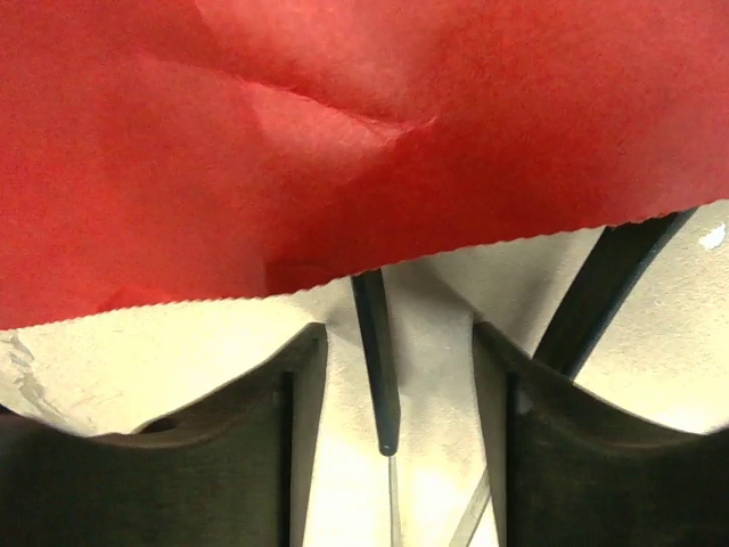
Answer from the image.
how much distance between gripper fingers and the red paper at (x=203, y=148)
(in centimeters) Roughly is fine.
Approximately 9 cm.
